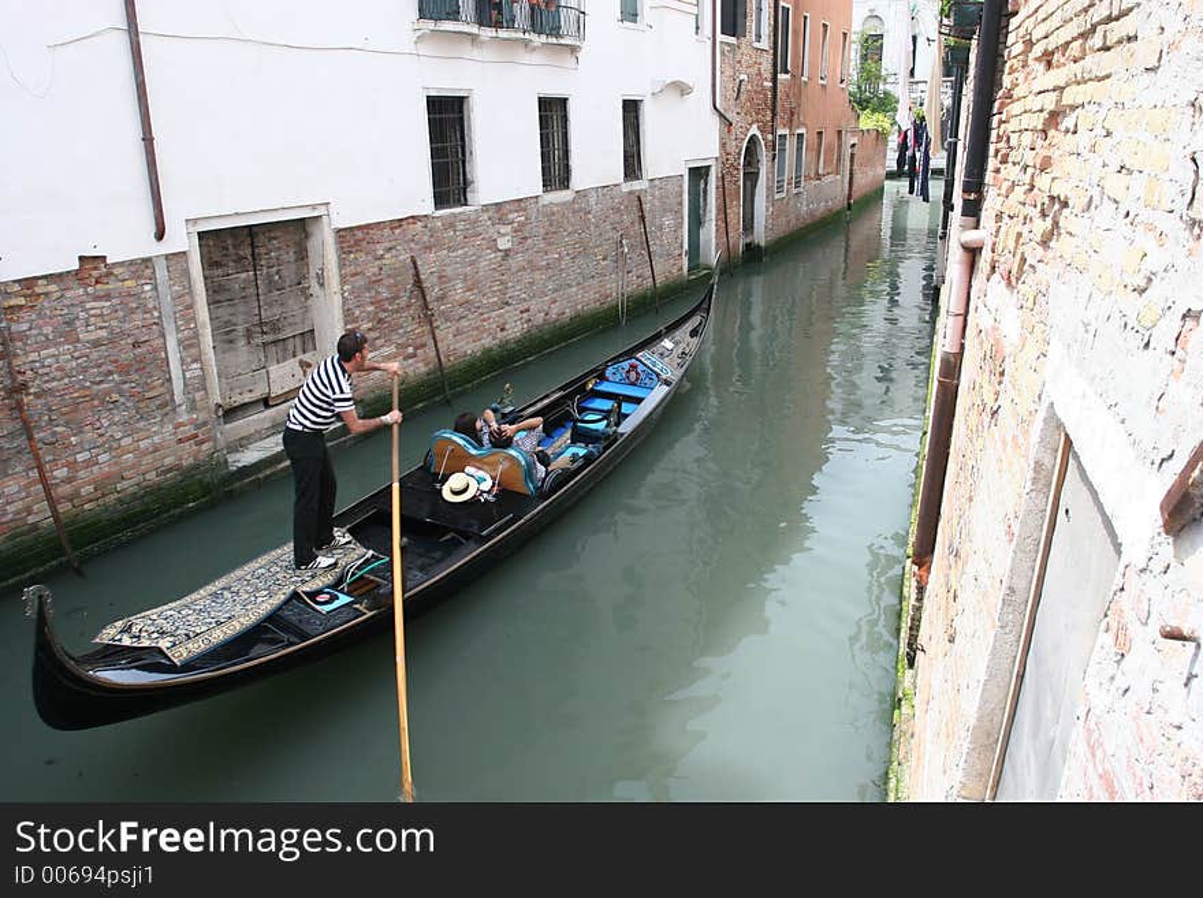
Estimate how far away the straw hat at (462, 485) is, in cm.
491.8
